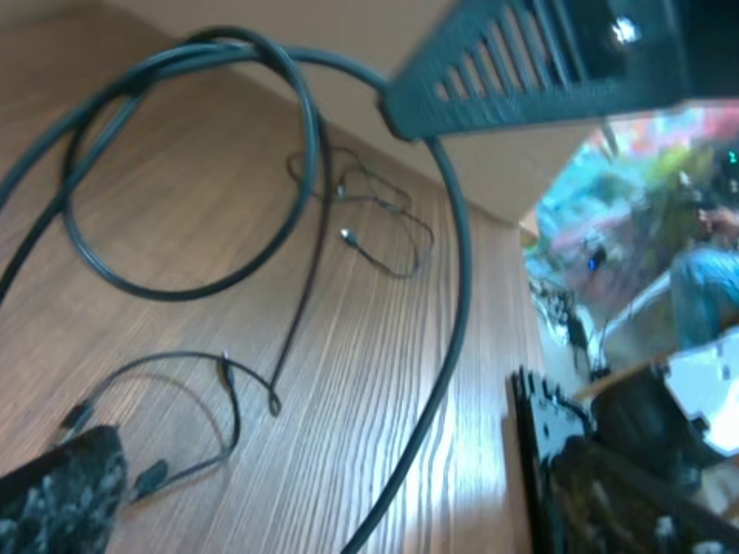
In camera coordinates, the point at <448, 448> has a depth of 47 cm.
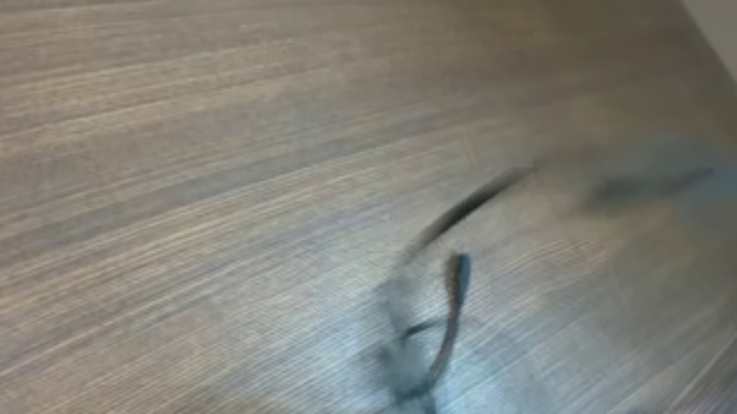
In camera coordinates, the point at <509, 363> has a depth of 49 cm.
